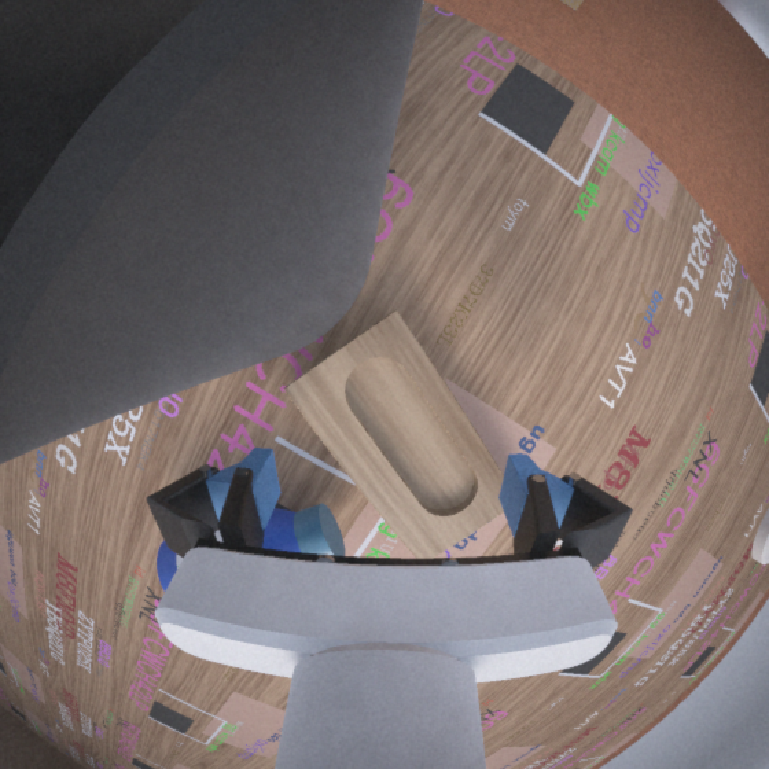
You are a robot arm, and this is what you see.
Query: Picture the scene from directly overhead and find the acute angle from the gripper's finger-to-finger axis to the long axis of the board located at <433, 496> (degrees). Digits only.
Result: 55
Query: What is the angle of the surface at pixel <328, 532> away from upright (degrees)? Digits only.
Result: 2
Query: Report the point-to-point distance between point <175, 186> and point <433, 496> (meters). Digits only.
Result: 0.18
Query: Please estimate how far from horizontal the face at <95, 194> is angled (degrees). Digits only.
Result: 0
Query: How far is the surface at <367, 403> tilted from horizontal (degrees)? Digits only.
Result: 0
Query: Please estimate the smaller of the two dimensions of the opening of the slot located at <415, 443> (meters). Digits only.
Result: 0.03
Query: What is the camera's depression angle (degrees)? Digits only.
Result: 81
